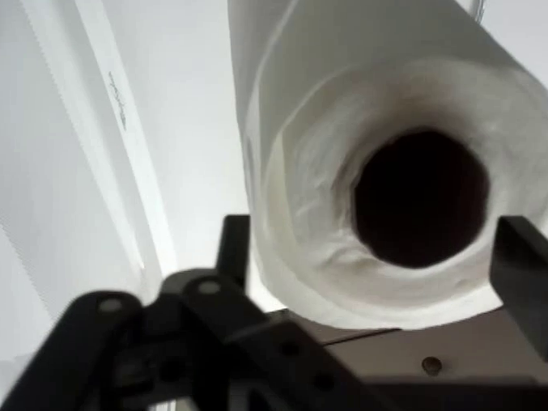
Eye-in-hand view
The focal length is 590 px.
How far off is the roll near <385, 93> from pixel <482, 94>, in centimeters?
The distance from pixel <482, 94> to the roll near <385, 93> is 2.6 centimeters.
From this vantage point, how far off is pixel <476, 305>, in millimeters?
Along the camera's viewing axis, pixel <476, 305> is 189 millimeters out.
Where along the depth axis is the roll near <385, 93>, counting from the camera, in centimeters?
In this image, the depth of the roll near <385, 93> is roughly 15.8 centimeters.
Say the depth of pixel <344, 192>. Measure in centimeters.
The z-distance from the camera to pixel <344, 192> is 17.3 centimeters.
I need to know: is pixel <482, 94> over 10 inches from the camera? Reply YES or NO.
NO.
